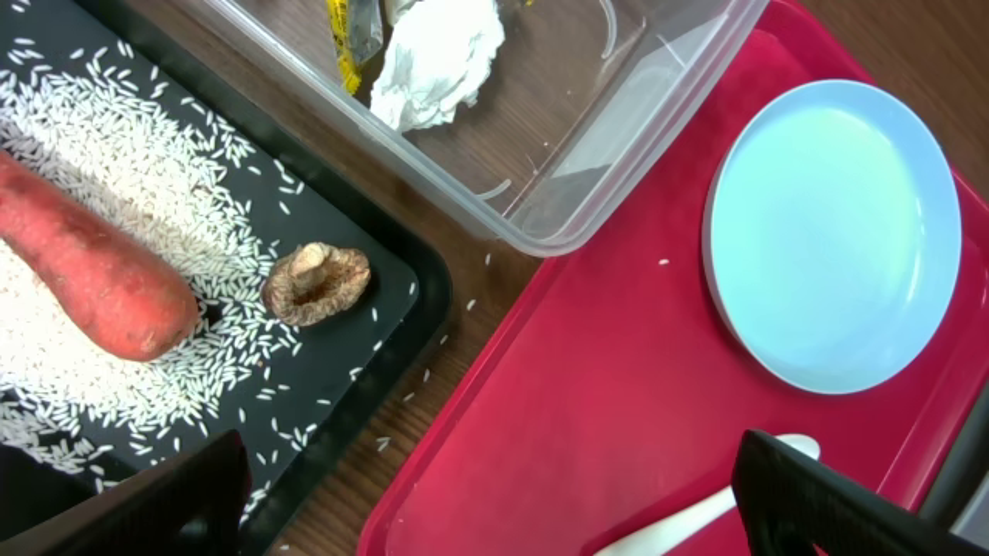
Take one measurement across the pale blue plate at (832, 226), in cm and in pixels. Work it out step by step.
Real span ~ 18.8 cm
Edge pixels: (832, 81), (832, 393)
Span in the image = 393 - 81 = 312 px
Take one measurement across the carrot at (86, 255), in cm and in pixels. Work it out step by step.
Real span ~ 3.2 cm
Edge pixels: (58, 297), (107, 224)
Span in the image = sqrt((107 - 58)**2 + (297 - 224)**2) = 88 px
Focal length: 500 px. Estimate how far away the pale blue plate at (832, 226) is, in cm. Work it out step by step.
Depth = focal length * real span / span in the image = 500 * 18.8 / 312 = 30.1 cm
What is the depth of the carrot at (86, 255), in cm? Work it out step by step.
Depth = focal length * real span / span in the image = 500 * 3.2 / 88 = 18.2 cm
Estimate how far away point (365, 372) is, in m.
0.246
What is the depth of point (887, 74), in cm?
32.7
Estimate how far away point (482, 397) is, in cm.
26.1
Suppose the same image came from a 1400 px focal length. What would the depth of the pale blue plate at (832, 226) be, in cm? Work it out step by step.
Depth = focal length * real span / span in the image = 1400 * 18.8 / 312 = 84.4 cm
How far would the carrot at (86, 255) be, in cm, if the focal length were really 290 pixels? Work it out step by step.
Depth = focal length * real span / span in the image = 290 * 3.2 / 88 = 10.5 cm
